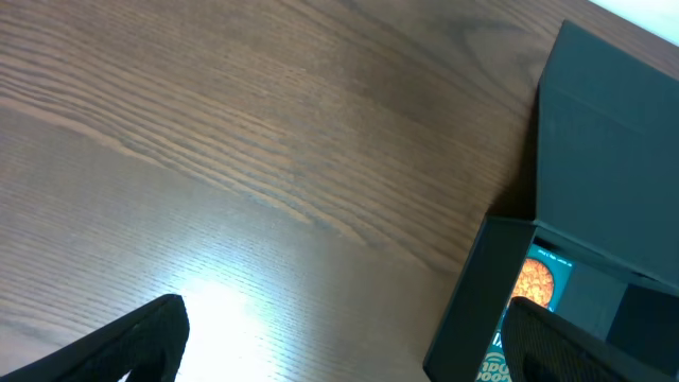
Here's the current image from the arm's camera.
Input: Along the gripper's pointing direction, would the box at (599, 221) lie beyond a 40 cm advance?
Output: No
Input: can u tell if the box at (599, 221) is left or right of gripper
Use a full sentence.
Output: To reach the box at (599, 221), the hand has to go right.
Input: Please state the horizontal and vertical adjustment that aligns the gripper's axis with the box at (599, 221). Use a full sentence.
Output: The sideways and vertical offset from the gripper's axis to the box at (599, 221) is 24.4 cm right and 9.4 cm down.
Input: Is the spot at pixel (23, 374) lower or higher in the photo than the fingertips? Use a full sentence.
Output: In the photo, the spot at pixel (23, 374) appears lower than the fingertips.
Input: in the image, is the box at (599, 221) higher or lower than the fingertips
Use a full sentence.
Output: The box at (599, 221) is higher in the image.
